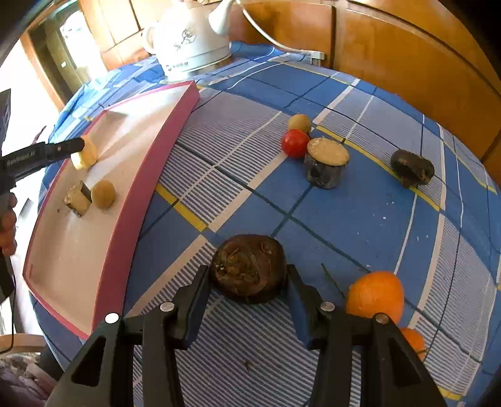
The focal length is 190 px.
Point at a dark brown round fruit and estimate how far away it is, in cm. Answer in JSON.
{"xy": [249, 269], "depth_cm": 9.9}
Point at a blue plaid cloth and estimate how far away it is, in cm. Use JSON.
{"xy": [376, 203], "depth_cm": 13.6}
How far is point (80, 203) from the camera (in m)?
0.148
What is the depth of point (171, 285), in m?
0.121
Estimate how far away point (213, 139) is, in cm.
18.2
